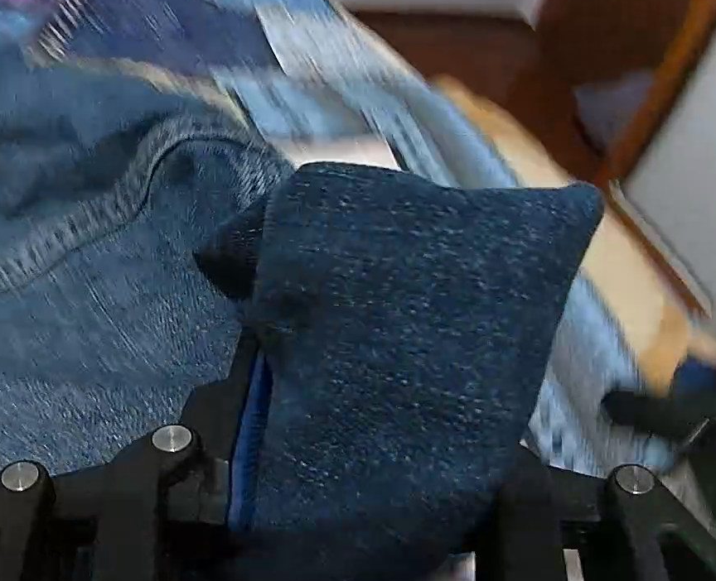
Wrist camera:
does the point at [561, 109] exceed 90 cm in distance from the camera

Yes.

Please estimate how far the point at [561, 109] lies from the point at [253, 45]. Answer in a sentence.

They're about 151 cm apart.

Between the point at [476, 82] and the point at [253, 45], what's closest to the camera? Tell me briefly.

Going with the point at [253, 45].

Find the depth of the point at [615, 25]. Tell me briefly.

Close to 154 cm.

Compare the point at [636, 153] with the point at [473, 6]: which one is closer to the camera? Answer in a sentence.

The point at [636, 153] is the nearer one.

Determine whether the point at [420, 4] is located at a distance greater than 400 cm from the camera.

No.

